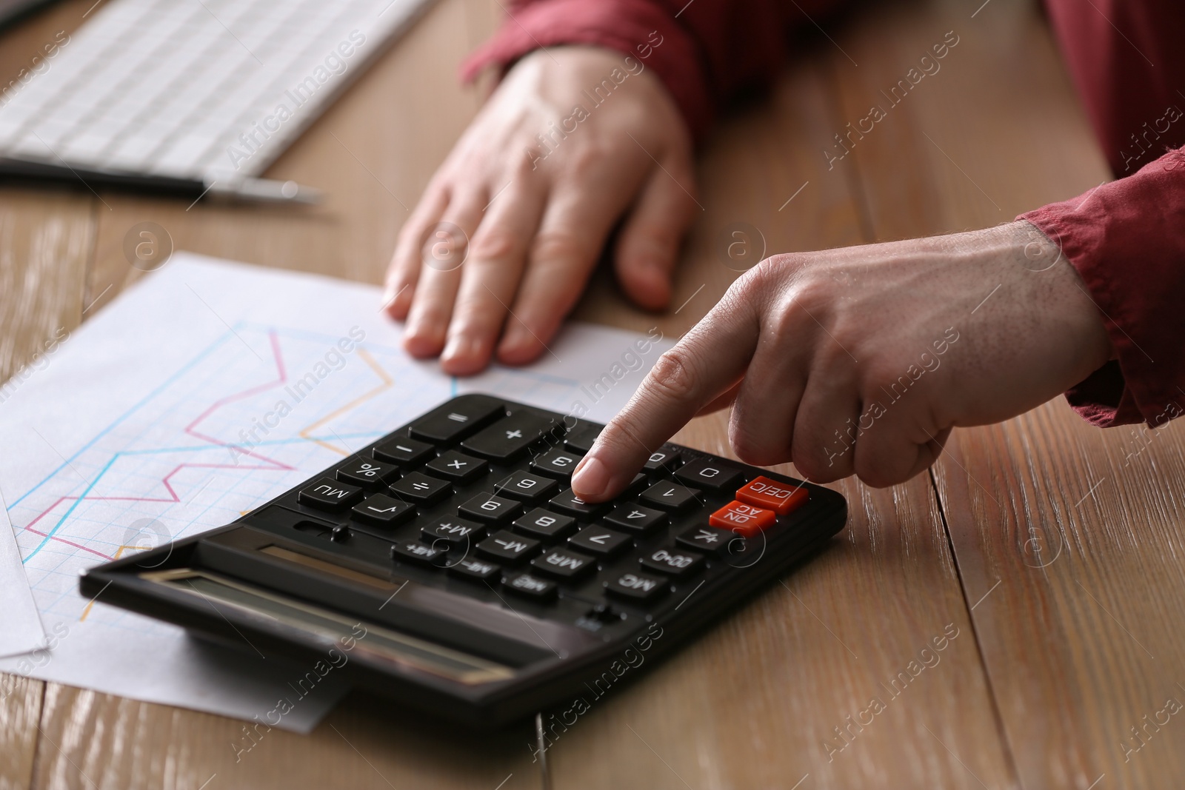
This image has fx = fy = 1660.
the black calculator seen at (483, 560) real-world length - 19.5 cm
